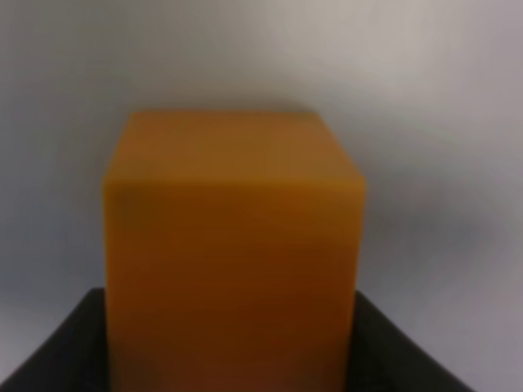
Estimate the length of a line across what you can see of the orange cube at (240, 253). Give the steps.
Real span ≈ 4.0 cm
Opposite edges: (105, 251), (357, 256)
Apparent span = √((357 − 105)² + (256 − 251)²) = 252 px
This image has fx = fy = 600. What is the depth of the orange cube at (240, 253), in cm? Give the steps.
Depth = focal length × real span ÷ apparent span = 600 × 4.0 ÷ 252 = 9.5 cm
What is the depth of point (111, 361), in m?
0.102
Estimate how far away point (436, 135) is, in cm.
14.1
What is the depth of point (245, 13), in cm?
13.4
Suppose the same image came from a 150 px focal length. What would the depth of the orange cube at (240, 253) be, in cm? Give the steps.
Depth = focal length × real span ÷ apparent span = 150 × 4.0 ÷ 252 = 2.4 cm
